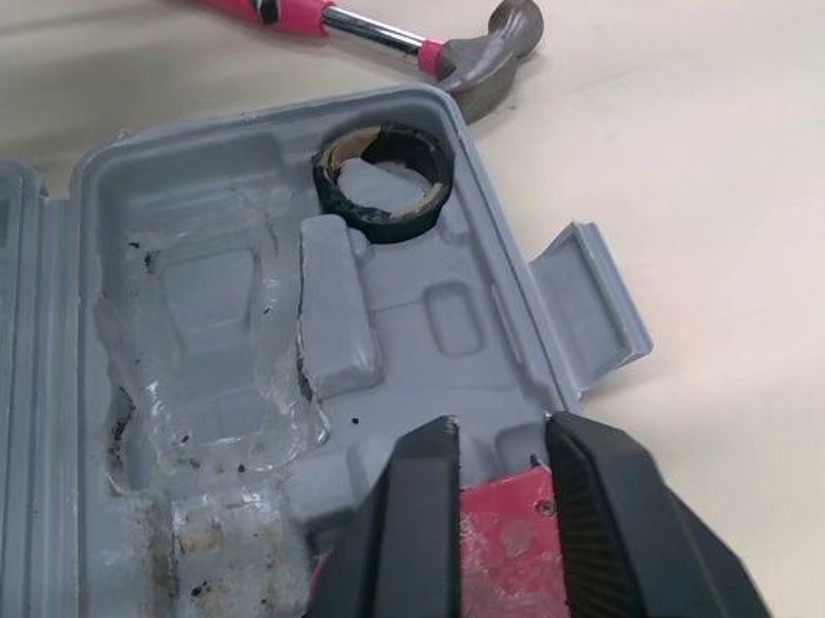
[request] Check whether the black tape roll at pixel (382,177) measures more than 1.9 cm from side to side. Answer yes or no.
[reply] Yes.
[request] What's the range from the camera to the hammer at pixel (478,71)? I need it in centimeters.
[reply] About 21.6 cm.
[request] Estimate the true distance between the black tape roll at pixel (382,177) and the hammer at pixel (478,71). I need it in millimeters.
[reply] 57 mm or so.
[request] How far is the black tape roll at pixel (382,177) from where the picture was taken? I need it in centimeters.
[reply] It's roughly 19.9 cm from the lens.
